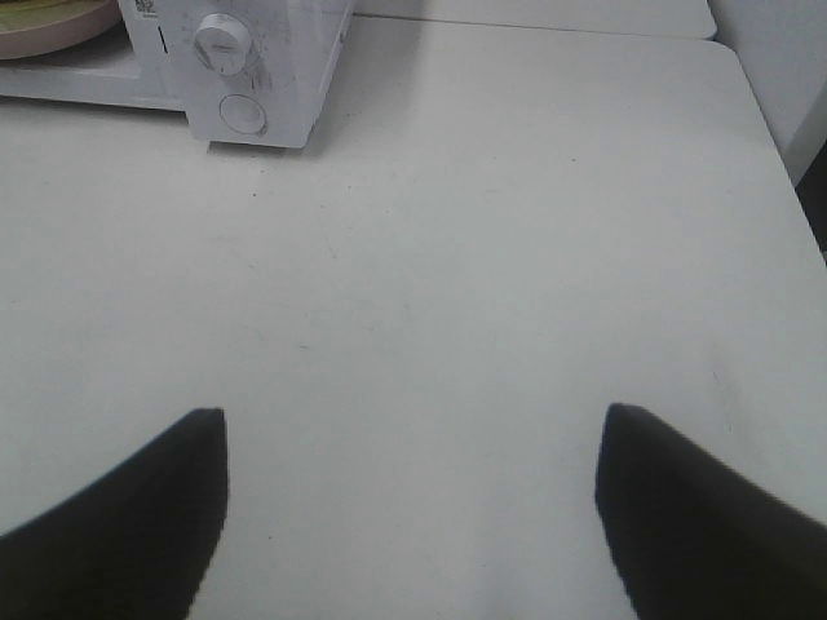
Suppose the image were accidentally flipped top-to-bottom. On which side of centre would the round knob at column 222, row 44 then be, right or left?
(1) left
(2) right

(1) left

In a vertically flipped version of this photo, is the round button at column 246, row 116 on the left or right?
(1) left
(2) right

(1) left

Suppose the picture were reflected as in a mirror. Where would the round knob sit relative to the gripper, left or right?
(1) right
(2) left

(1) right

